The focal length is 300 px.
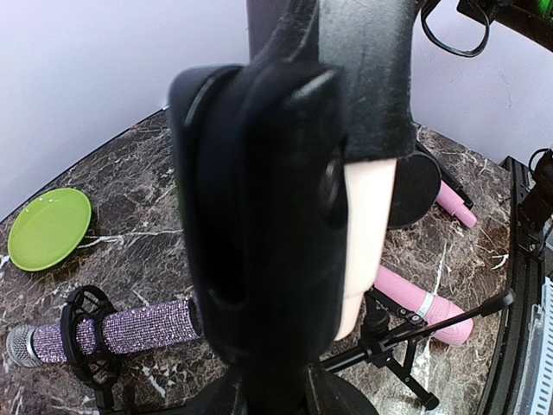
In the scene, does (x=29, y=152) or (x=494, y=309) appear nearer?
(x=494, y=309)

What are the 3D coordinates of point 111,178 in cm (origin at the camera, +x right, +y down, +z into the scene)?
(-25.7, -4.9, 43.6)

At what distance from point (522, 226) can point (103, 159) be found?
0.757 meters

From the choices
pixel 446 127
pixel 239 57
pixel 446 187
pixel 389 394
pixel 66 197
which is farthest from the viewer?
pixel 239 57

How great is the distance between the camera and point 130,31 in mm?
447

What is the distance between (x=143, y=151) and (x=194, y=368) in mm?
371

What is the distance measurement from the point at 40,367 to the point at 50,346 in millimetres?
82

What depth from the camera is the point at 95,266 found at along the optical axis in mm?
330

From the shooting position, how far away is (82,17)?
1.161ft

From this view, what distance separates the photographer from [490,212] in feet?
1.382

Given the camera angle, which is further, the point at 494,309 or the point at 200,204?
the point at 494,309

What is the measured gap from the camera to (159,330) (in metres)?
0.214

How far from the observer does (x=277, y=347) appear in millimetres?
64

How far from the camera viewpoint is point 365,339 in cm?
21.8

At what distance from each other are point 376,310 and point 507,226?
1.246 ft

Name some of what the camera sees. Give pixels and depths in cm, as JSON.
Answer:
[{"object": "green plate", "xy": [48, 228], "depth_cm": 35.3}, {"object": "purple glitter microphone", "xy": [130, 328], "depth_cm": 21.1}]

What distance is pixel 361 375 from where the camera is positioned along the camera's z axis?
0.261 metres

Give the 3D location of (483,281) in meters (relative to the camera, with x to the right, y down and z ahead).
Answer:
(0.300, 0.102, 0.332)
